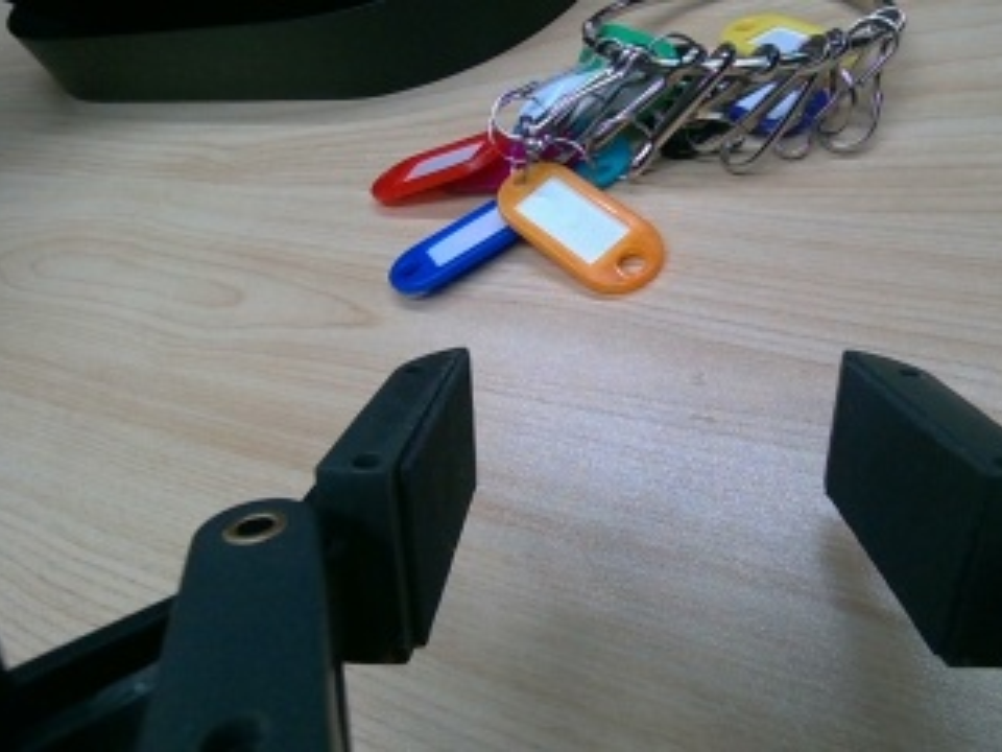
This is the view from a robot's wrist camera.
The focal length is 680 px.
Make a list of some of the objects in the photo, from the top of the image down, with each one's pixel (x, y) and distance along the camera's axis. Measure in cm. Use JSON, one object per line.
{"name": "green key tag", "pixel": [662, 48], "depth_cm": 17.6}
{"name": "blue key tag", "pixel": [555, 89], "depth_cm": 17.8}
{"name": "red key tag", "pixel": [458, 161], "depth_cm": 18.8}
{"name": "blue key tag", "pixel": [483, 233], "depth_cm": 17.2}
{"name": "yellow key tag", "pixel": [593, 236], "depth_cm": 16.2}

